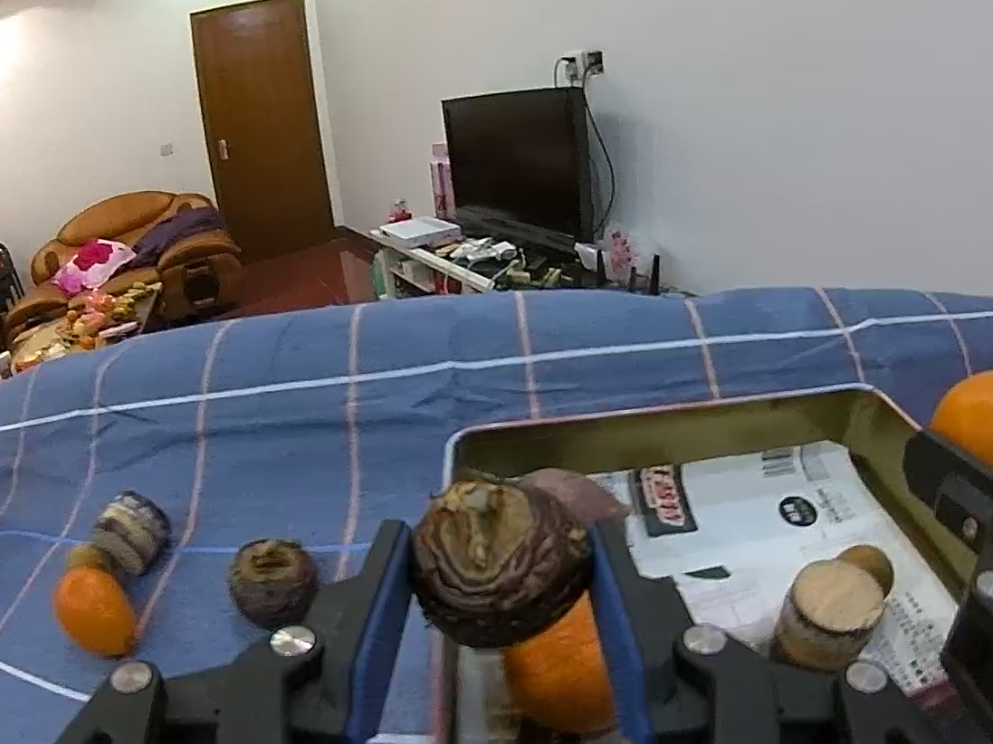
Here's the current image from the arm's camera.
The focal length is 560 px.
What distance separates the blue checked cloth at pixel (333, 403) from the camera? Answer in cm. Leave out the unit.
27
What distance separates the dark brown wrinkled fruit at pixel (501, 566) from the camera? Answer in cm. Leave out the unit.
10
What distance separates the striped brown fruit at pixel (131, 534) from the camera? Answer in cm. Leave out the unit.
21
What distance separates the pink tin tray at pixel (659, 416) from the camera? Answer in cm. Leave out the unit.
22
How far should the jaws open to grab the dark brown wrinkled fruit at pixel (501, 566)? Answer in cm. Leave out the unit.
4
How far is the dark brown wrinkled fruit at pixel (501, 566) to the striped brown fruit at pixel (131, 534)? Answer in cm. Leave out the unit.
20
